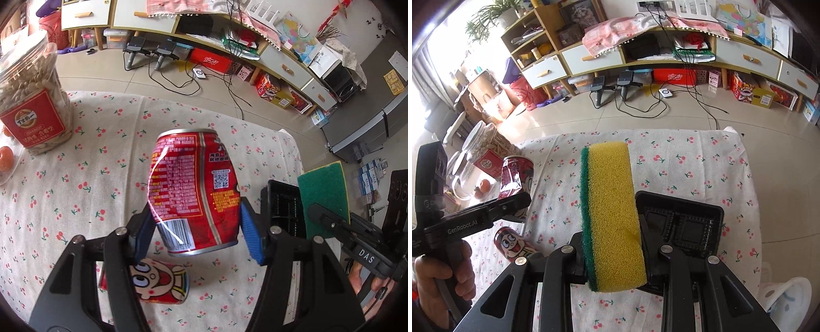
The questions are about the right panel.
Prompt: narrower than 4cm, the yellow-and-green sponge at pixel (x=613, y=212)?
Response: Yes

Prompt: Estimate how far from the lens the yellow-and-green sponge at pixel (x=613, y=212) is. Reply in plain English.
Response: 8cm, roughly.

Prompt: For the log: distance between the black plastic tray at pixel (x=683, y=224) and the yellow-and-green sponge at pixel (x=613, y=212)? Reply in plain English.
Response: approx 14cm

